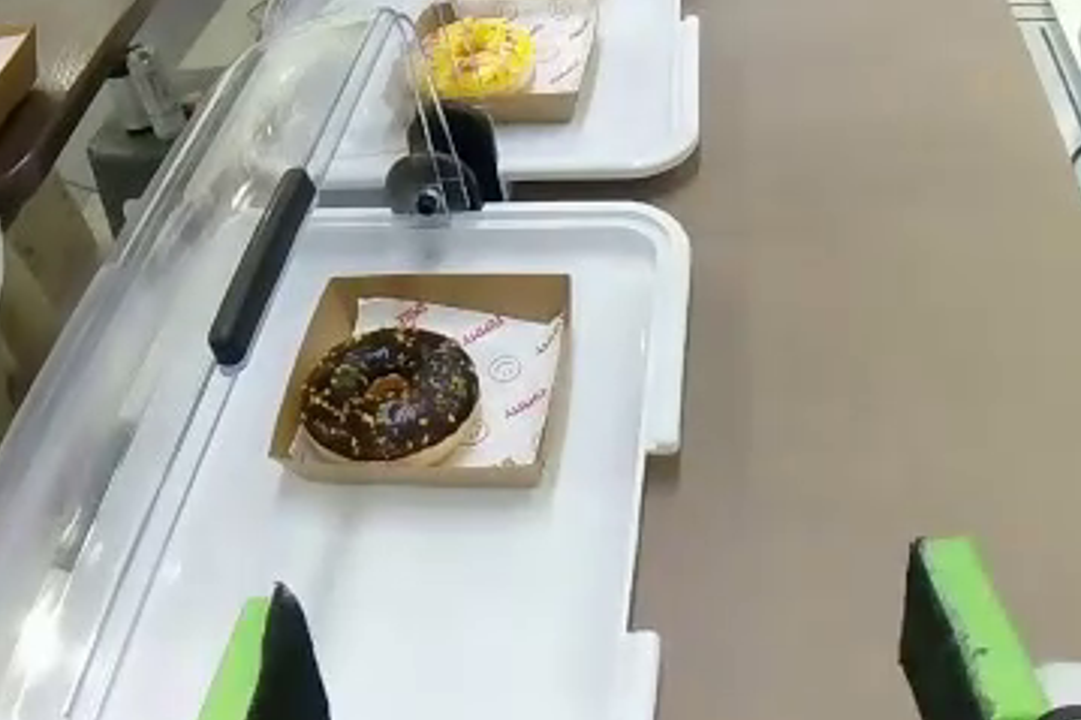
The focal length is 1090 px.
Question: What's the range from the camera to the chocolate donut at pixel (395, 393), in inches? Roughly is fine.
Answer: About 22 inches from the camera.

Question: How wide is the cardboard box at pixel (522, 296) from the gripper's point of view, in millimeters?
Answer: 149 millimeters or so.

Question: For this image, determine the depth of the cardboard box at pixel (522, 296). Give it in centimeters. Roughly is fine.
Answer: I'd say 60 centimeters.

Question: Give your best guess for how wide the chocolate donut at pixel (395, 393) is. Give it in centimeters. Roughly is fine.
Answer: Approximately 9 centimeters.

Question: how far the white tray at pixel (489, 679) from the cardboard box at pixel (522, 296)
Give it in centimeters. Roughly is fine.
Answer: About 22 centimeters apart.

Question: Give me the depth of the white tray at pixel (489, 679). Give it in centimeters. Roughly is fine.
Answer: The white tray at pixel (489, 679) sits about 46 centimeters away.

